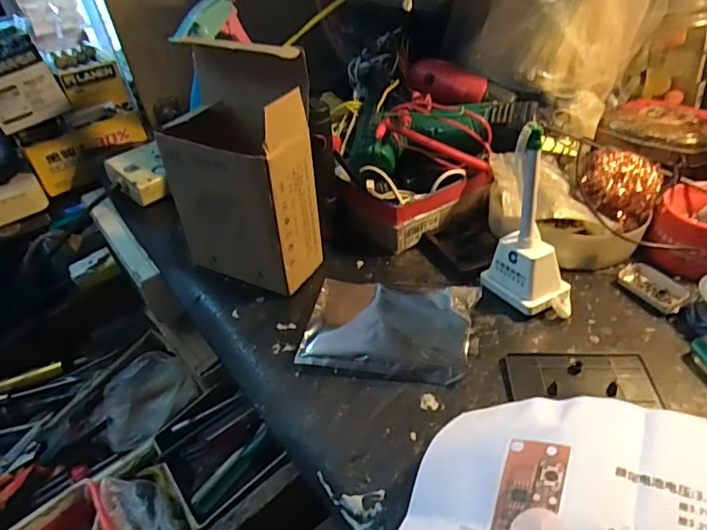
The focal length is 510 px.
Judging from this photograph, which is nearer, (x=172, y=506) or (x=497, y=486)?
(x=497, y=486)

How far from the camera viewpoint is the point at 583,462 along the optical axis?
22.9cm

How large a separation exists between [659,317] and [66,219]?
0.65 meters

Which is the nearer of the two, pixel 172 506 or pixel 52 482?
pixel 172 506

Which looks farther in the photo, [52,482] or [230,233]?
[52,482]

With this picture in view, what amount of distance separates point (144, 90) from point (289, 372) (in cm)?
48.5

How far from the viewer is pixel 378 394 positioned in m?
0.35

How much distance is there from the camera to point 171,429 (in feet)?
1.51

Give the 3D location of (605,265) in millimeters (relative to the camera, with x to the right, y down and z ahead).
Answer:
(214, 0, 430)

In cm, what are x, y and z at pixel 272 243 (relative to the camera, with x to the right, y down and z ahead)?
(-6.4, -1.7, 40.3)

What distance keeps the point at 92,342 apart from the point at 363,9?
531mm

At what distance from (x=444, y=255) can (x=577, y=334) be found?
130 mm

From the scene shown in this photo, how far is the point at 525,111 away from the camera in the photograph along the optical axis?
46.1 centimetres

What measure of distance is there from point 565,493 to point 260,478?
0.25m

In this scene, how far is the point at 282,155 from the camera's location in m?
0.37

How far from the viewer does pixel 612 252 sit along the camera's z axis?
423 mm

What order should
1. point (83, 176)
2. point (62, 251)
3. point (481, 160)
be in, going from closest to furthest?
point (481, 160) → point (62, 251) → point (83, 176)

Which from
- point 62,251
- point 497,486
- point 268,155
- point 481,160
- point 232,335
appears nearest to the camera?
point 497,486

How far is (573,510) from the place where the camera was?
21.6 cm

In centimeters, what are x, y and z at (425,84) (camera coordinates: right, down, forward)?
(7.5, -18.9, 53.0)

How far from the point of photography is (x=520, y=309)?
0.39 meters

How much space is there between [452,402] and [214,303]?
0.735ft

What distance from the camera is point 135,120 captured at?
65.3cm
